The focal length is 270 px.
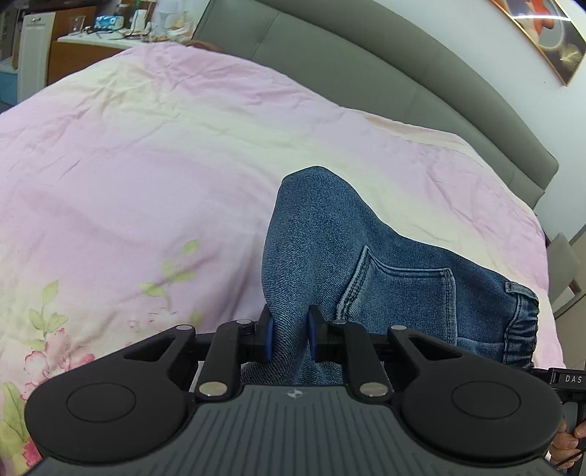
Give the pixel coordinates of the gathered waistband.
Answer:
[523, 315]

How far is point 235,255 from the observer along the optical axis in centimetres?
25.3

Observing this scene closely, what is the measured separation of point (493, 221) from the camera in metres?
0.65

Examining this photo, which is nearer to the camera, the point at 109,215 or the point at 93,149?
the point at 109,215

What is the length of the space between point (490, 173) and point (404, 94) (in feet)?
1.32

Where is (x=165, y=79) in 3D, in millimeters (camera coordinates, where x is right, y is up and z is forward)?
(-243, 311, 418)

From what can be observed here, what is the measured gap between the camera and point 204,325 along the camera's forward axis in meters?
0.20

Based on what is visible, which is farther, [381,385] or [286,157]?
[286,157]

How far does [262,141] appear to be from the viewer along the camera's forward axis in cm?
40.6

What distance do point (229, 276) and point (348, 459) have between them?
207mm

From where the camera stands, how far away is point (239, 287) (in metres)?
0.23

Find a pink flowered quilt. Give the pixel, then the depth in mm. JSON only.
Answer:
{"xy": [127, 165], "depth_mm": 262}

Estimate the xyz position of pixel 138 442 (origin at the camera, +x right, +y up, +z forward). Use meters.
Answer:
(-0.030, -0.039, 0.037)

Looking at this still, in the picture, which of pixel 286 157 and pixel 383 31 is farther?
pixel 383 31

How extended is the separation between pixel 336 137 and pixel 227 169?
0.29 metres

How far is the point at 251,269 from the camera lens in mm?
249

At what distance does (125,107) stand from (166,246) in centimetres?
27.3

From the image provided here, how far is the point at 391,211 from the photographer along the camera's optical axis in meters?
0.44

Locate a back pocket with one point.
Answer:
(399, 292)

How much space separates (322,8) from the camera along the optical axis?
699 mm
